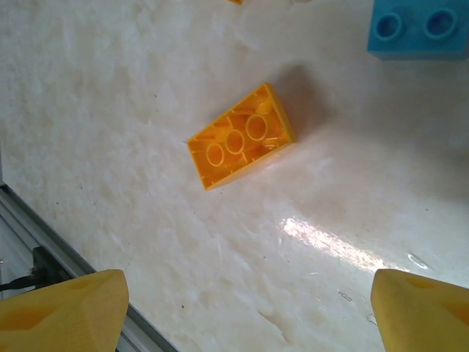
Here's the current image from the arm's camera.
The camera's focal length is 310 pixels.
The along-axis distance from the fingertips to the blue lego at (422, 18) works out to 5cm.
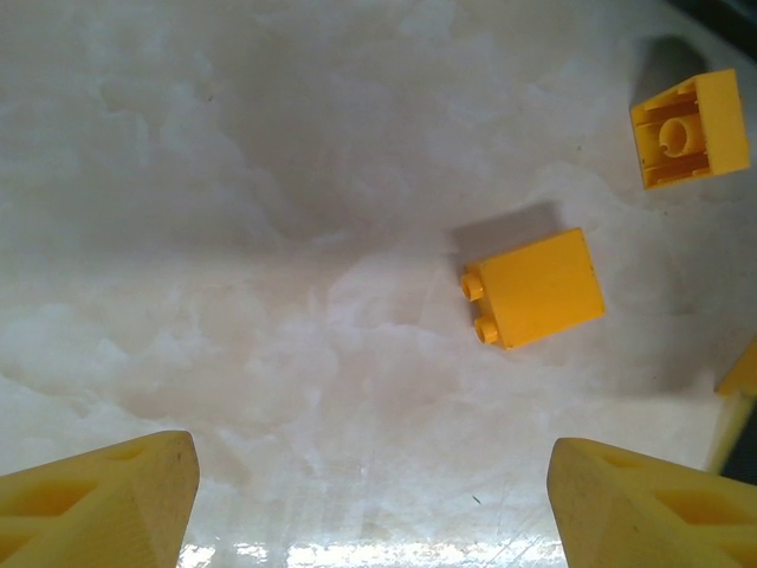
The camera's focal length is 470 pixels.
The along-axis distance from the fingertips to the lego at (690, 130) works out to 9cm.
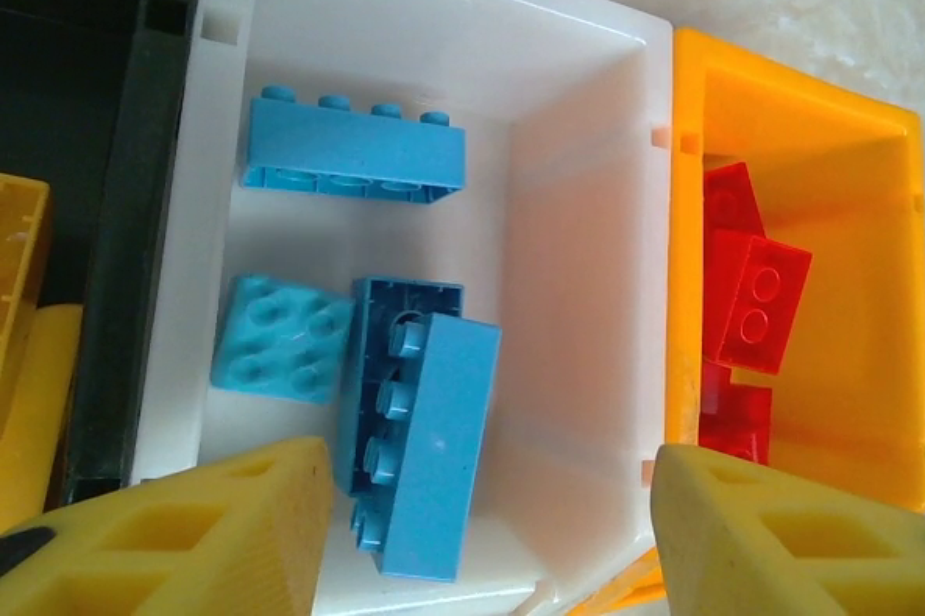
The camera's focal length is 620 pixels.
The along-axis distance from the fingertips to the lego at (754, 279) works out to 13cm.
